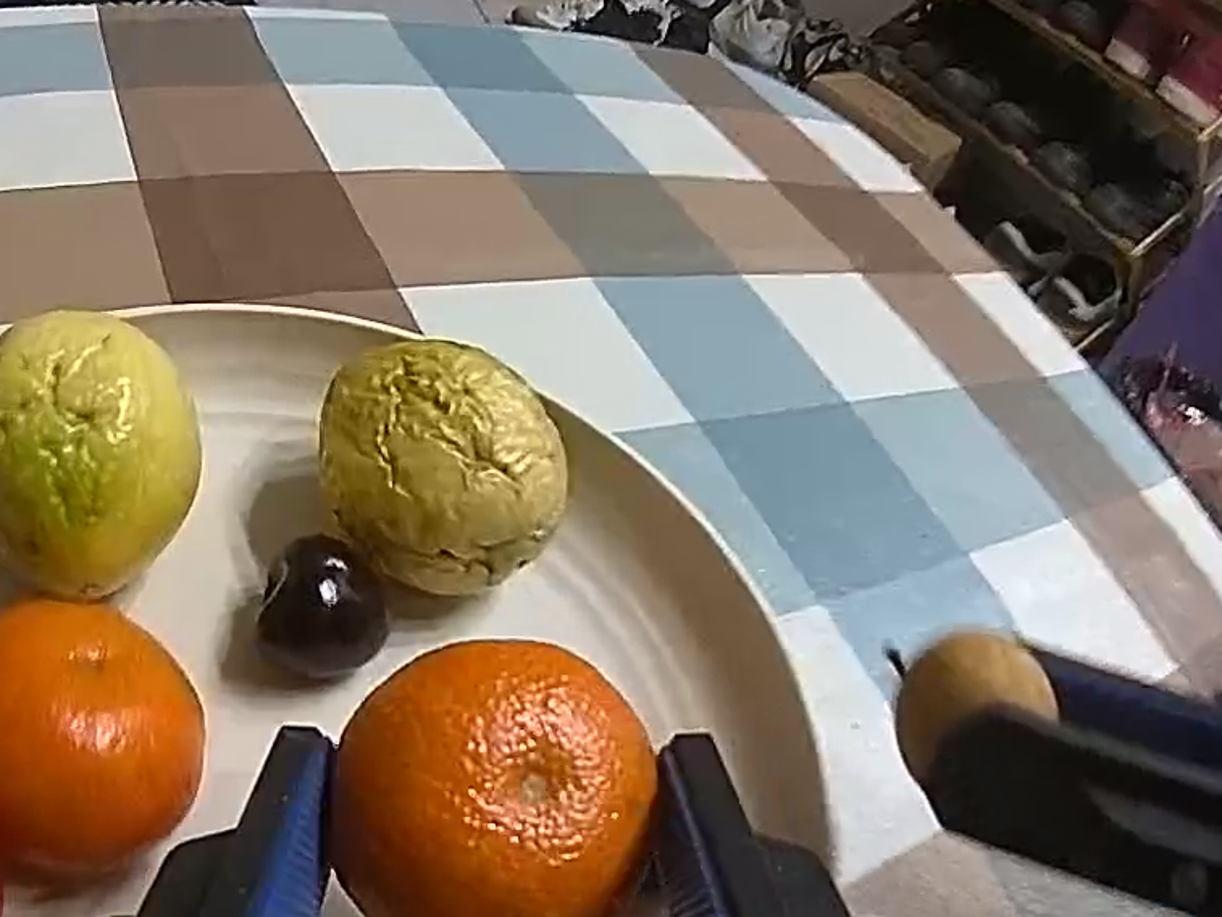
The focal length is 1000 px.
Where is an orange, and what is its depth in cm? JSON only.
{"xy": [498, 772], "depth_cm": 10.3}
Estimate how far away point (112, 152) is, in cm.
28.6
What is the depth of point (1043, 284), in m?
1.374
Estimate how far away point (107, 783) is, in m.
0.127
